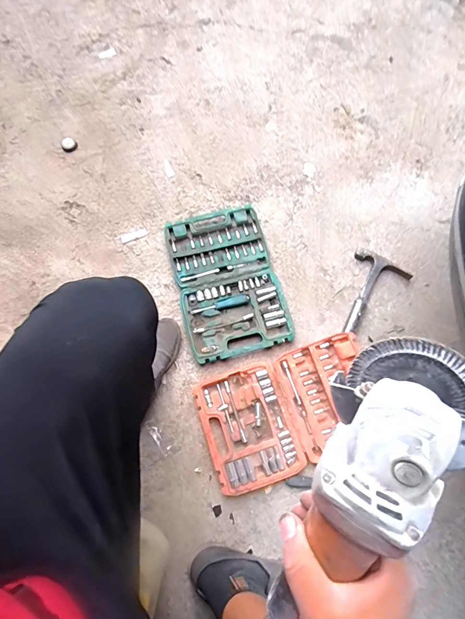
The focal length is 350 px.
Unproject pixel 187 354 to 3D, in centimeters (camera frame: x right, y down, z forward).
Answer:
(-11.0, 11.0, 84.5)

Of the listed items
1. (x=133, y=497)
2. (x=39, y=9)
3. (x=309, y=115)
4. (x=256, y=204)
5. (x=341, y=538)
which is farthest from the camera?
(x=39, y=9)

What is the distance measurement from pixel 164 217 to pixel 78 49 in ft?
2.380

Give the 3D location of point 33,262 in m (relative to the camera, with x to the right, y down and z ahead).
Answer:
(-0.528, -0.126, 0.920)

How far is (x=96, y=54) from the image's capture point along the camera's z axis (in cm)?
117.2

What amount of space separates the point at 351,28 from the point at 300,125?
0.471 meters

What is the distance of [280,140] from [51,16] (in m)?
0.965

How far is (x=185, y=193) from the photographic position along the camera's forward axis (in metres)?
0.993

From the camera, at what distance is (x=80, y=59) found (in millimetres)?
1159

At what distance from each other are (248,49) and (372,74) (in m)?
0.424

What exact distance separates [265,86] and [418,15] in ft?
2.105

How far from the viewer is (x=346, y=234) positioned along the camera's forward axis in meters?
0.952

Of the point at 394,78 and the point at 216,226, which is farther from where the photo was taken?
the point at 394,78

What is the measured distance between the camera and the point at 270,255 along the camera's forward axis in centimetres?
92.5

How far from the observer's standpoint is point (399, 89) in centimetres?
111.5

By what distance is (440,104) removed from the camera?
109.5cm

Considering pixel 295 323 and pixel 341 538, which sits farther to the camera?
pixel 295 323

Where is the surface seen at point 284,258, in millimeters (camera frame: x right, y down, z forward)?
(140, -137, 930)

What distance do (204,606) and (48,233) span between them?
96.2 cm

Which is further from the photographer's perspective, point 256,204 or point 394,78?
point 394,78

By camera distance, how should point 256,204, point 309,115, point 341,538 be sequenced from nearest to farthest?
point 341,538
point 256,204
point 309,115

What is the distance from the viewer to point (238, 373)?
814mm

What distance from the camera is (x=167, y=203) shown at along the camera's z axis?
0.977 m
